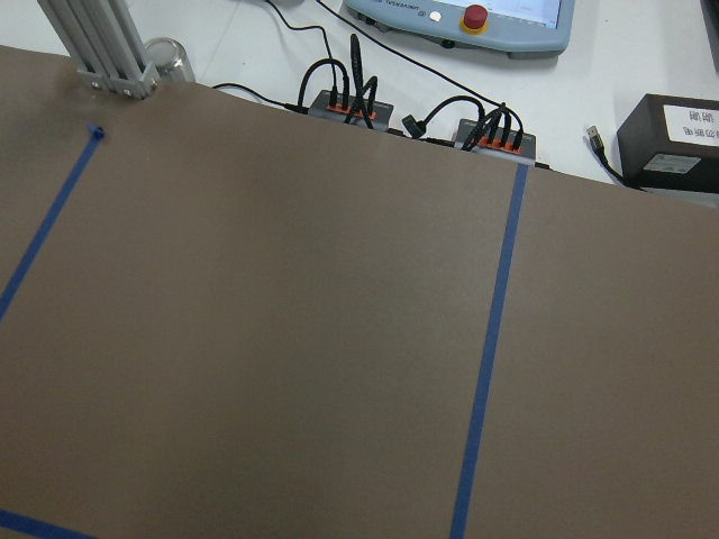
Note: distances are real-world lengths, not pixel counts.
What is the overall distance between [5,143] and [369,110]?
0.369 m

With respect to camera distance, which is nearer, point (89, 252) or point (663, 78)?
point (89, 252)

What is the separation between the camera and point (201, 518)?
0.374 metres

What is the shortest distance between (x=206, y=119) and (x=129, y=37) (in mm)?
94

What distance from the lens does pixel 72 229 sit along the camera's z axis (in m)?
0.459

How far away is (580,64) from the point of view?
68.5 cm

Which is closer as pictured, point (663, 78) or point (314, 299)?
point (314, 299)

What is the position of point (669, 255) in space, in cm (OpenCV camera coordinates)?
(27.8, -1.1, 46.8)

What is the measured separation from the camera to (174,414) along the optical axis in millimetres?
401

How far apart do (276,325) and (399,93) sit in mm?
370

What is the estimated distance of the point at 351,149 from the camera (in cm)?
50.2

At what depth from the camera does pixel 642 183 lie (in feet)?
1.995

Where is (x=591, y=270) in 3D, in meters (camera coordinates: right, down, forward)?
(0.204, 0.002, 0.460)

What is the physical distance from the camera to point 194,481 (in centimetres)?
38.3

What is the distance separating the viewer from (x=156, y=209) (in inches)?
18.49

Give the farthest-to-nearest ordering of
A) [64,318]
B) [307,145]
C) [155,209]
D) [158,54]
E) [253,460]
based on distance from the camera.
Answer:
[158,54]
[307,145]
[155,209]
[64,318]
[253,460]

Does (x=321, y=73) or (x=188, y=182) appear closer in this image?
(x=188, y=182)

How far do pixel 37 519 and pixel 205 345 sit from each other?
16.6 centimetres

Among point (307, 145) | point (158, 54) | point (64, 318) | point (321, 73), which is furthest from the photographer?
point (321, 73)

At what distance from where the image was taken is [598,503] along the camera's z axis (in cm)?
38.6

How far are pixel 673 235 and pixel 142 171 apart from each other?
1.624 feet

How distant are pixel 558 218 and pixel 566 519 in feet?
0.830

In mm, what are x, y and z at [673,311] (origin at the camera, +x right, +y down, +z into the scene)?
(270, 38, 448)
